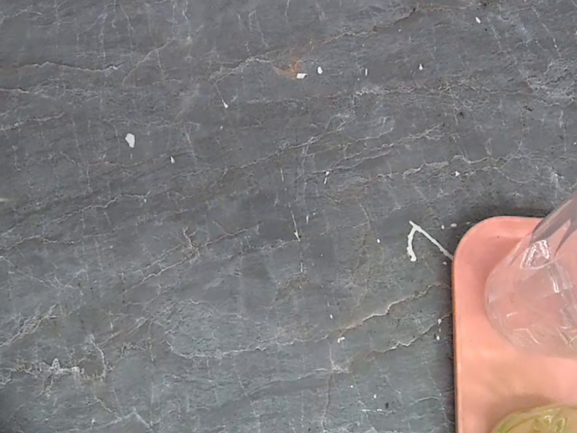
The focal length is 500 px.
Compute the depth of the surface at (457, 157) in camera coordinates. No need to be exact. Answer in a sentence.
It's about 35 centimeters away.
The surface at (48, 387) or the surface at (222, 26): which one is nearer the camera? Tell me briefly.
The surface at (48, 387).
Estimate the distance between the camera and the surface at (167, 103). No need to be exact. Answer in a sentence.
The surface at (167, 103) sits about 36 centimeters away.
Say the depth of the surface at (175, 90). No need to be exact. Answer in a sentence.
Its depth is about 36 centimeters.
